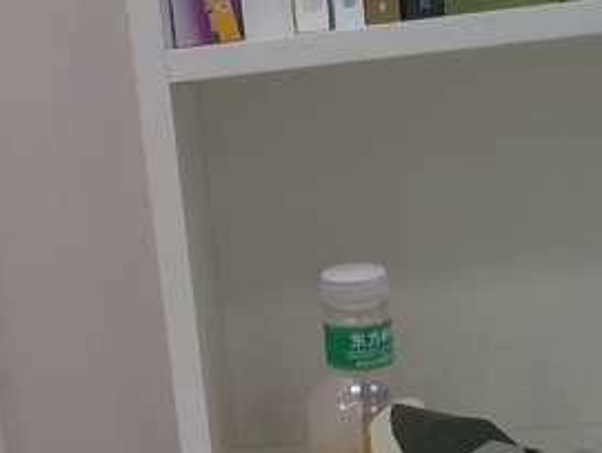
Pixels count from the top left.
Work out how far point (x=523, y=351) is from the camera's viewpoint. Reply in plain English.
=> Close to 775 mm.
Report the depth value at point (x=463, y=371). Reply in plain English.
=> Somewhere near 775 mm.
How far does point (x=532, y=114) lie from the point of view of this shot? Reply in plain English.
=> It's roughly 737 mm from the lens.
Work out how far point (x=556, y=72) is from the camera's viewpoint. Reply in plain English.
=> 731 mm.
